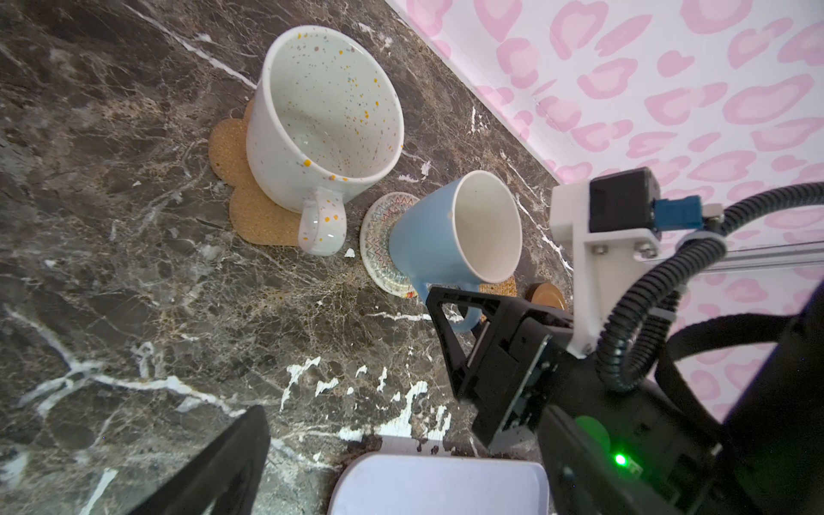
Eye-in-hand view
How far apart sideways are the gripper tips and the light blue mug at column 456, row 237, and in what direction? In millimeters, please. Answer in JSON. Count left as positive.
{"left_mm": -40}
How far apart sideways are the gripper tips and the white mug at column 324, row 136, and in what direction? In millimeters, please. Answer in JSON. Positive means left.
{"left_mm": 65}
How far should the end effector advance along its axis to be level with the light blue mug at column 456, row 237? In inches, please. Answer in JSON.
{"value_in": 5}
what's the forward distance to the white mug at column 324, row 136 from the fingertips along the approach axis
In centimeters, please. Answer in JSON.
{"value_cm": 21}
